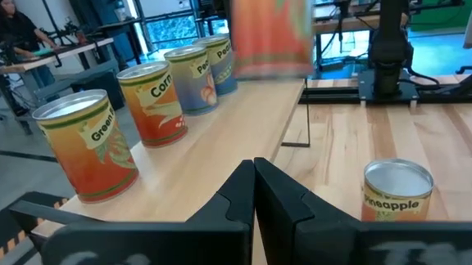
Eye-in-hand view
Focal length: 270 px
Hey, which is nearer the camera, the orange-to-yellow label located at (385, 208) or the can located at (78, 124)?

the can

